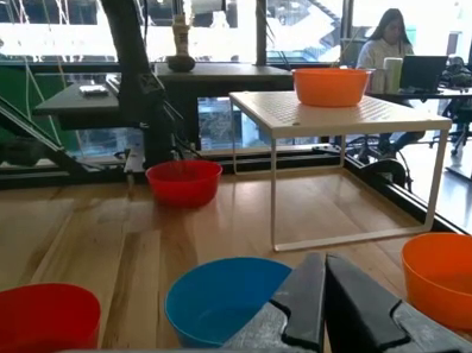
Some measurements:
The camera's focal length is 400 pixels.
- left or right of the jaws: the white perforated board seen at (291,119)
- left
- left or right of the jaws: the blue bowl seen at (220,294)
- left
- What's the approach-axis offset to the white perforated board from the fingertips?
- 14.6 inches
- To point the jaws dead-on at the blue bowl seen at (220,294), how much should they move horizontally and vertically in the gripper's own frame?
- 3.1 inches to the left, then 6.1 inches down
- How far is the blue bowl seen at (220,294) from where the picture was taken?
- 14.7 inches
